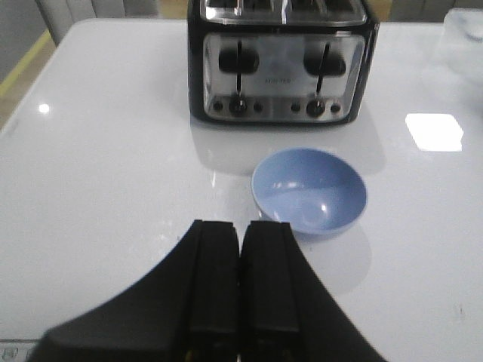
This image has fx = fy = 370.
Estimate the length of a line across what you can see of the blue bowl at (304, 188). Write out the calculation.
Real size ≈ 12.8 cm
Edge pixels: (258, 165), (358, 215)
Size in pixels = √((358 − 258)² + (215 − 165)²) = 112 px
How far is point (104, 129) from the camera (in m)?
0.577
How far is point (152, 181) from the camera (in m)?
0.503
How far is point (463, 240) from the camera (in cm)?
44.7
